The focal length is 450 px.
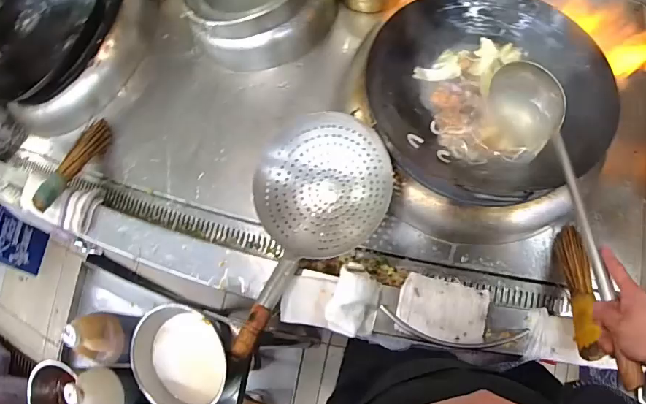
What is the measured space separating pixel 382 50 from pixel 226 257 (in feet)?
1.523

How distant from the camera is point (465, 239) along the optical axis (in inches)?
31.12

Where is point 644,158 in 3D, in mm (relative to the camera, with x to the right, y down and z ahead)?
(685, -85, 782)

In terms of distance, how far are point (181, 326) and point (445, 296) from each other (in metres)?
0.434

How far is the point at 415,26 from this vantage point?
77.7cm

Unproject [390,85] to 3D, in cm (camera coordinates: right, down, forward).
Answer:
(11.2, -19.7, 73.8)

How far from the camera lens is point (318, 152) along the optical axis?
2.711 ft

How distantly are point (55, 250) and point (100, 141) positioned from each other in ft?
3.954

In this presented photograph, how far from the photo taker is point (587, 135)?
0.658 meters

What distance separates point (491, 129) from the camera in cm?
72.1

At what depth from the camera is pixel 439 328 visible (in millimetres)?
691

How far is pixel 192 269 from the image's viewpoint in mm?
817

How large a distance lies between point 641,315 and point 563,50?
1.781 ft

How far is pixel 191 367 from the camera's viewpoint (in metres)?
0.668

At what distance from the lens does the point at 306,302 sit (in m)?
0.746

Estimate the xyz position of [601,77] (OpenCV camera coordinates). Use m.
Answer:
(0.484, -0.219, 0.656)

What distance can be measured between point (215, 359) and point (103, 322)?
0.194 meters
